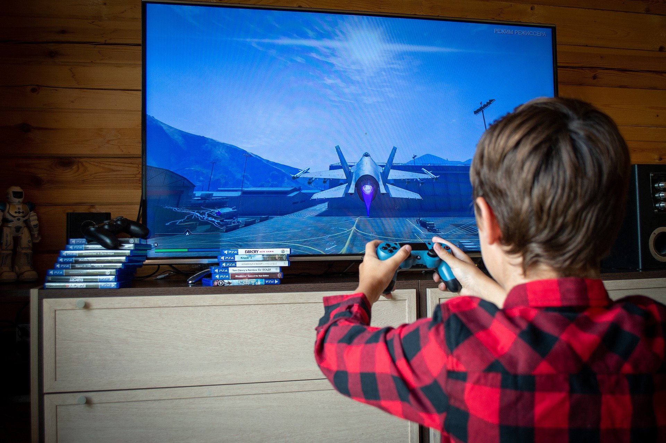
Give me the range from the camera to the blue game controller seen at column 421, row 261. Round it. about 106 cm
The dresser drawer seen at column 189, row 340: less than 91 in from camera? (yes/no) yes
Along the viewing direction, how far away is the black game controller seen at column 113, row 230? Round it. about 136 cm
